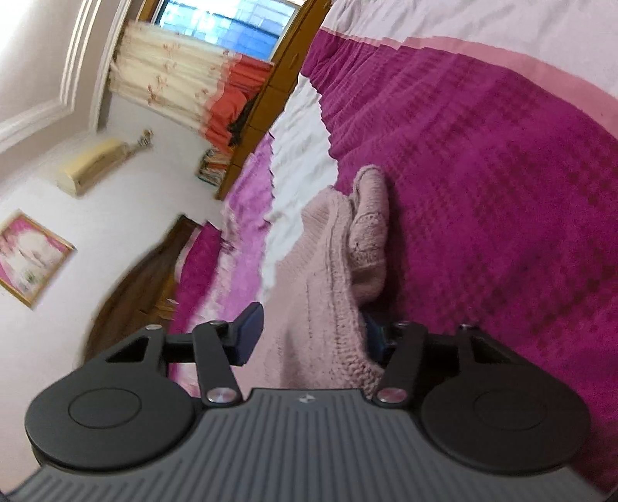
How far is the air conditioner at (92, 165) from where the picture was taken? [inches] 85.1in.
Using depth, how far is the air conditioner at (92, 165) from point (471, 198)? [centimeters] 305.3cm.
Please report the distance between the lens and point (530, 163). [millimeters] 91mm.
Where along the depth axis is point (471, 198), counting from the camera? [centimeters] 12.4cm.
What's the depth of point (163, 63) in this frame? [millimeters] 2395mm.
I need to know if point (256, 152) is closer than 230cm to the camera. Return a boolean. True
